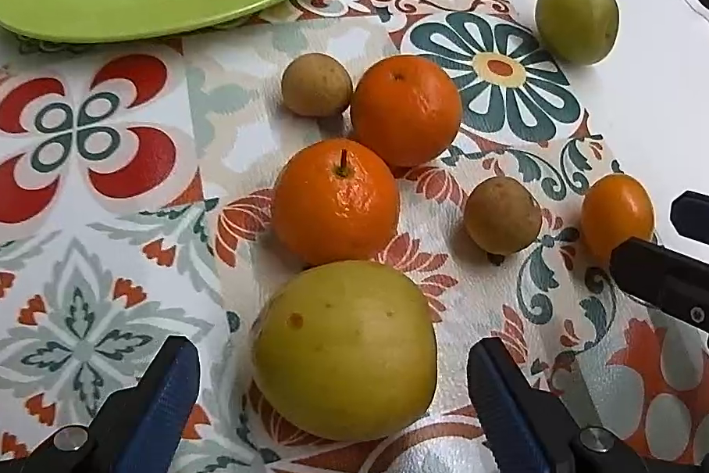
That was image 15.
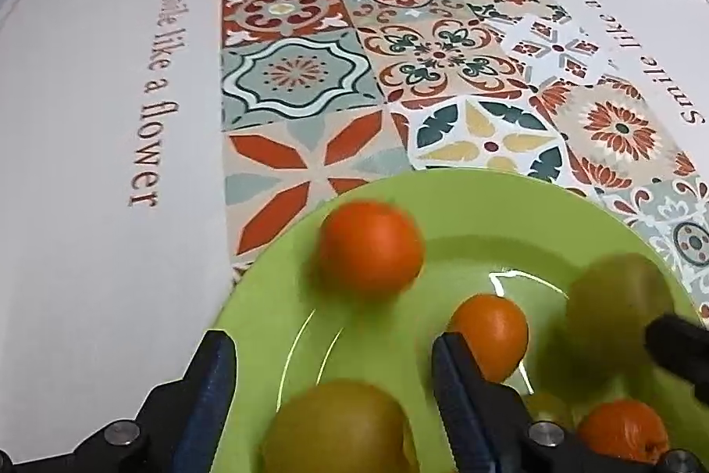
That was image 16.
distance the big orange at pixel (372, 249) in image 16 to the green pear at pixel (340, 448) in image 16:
3.0 inches
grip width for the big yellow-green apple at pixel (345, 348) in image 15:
1.8 inches
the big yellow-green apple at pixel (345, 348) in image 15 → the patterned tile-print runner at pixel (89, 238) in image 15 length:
4.1 inches
